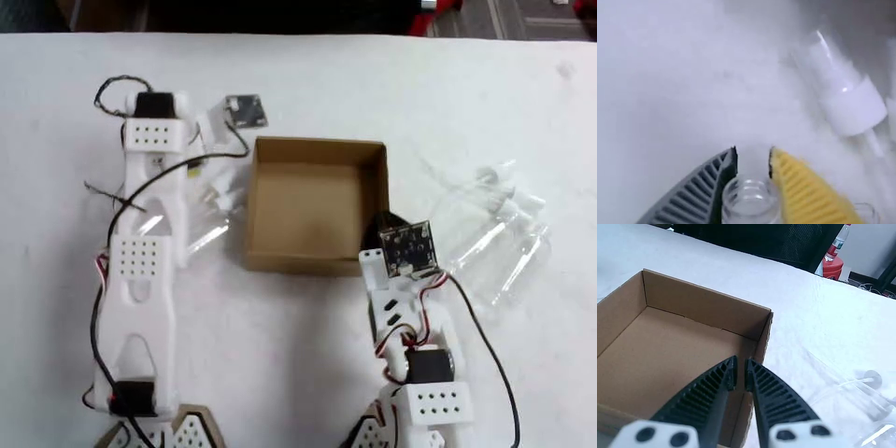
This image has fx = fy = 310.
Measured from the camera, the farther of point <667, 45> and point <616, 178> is point <616, 178>.
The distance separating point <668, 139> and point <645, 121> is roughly 16 mm.
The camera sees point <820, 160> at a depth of 160 mm.
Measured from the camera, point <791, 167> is 122 mm away.
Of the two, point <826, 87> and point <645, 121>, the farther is point <645, 121>.
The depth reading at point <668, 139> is 174 mm.
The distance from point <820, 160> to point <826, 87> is 43 mm.
